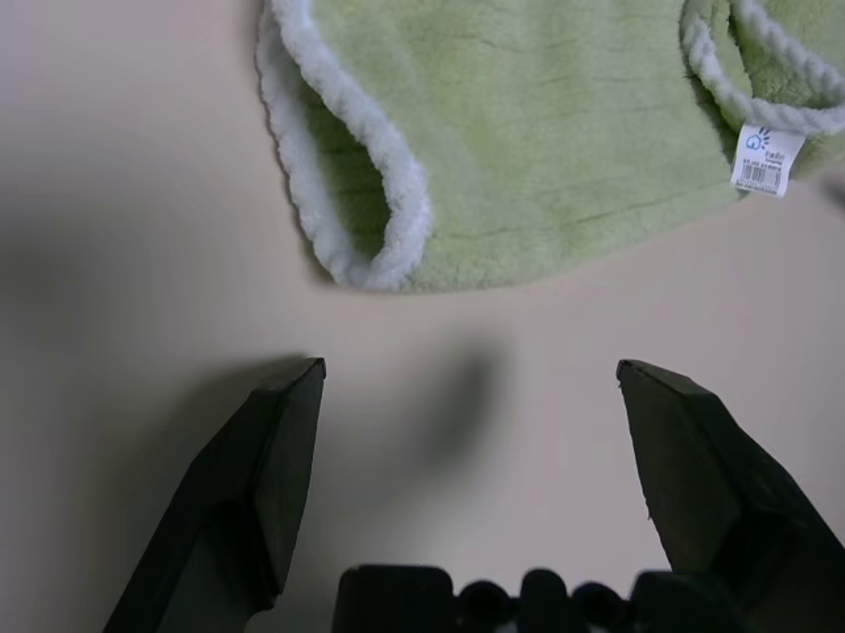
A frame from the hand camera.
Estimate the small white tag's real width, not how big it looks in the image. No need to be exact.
0.02 metres

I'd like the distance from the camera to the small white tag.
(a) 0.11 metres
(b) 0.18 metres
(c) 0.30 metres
(b)

